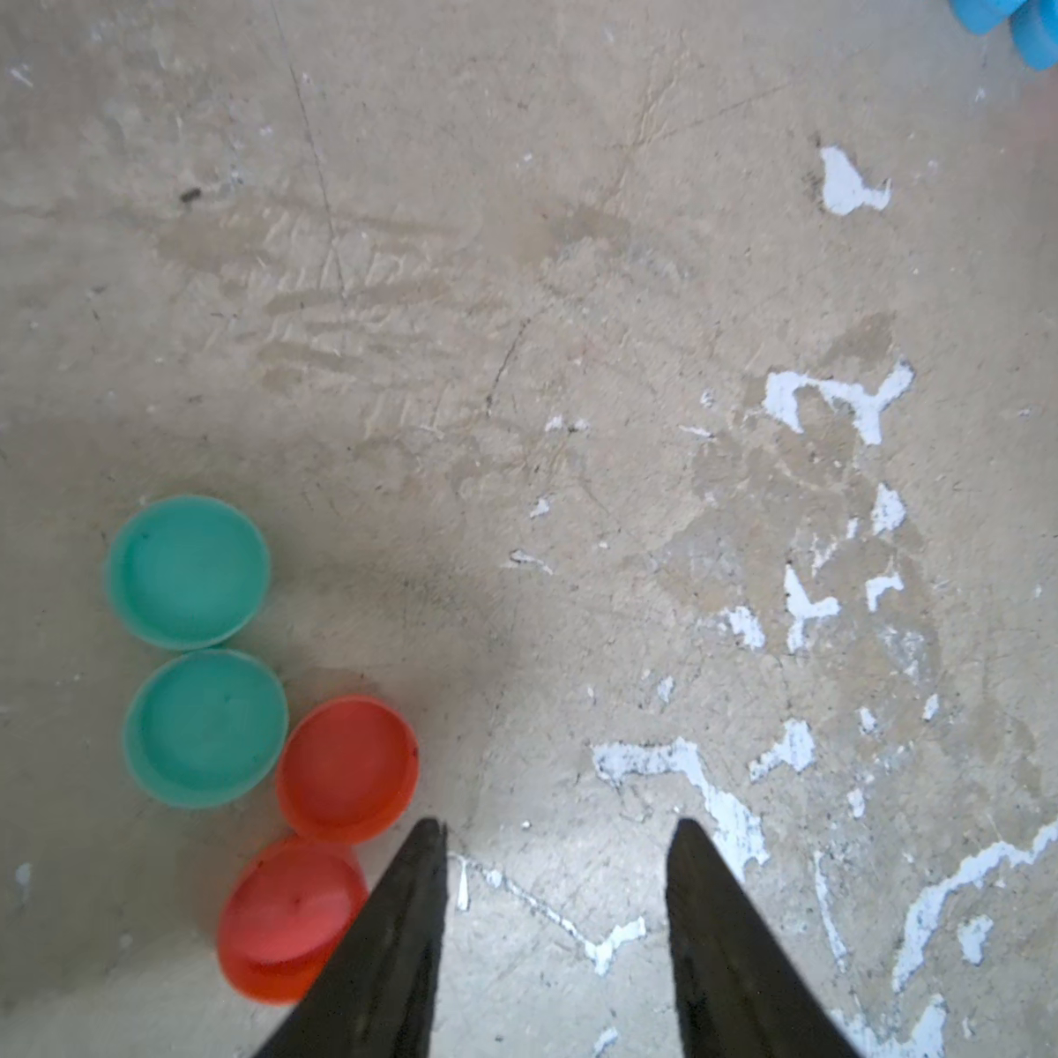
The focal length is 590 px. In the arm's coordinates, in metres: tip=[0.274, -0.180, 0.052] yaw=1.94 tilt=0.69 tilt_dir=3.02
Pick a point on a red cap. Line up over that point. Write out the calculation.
Red cap: pixel (349, 769)
Spot straight below the gripper: (494, 783)
Offset right in the image ≈ -0.031 m
Offset up in the image ≈ 0.007 m
Image right, in the arm's axes = (cos(yaw), sin(yaw)) = (cos(1.94), sin(1.94)) = (-0.361, 0.933)
Image up, in the arm's axes = (-sin(yaw), cos(yaw)) = (-0.933, -0.361)
Move = offset right × image right + offset up × image up = -0.031 × (-0.361, 0.933) + 0.007 × (-0.933, -0.361) = (0.005, -0.031) m
Goal = tip + move = (0.274, -0.180) + (0.005, -0.031) = (0.279, -0.211) m
Distance to move = √(0.005² + (-0.031)²) = 0.031 m
Lined up to begin with (within 0.02 m)? 0.031 ≥ 0.02, so no
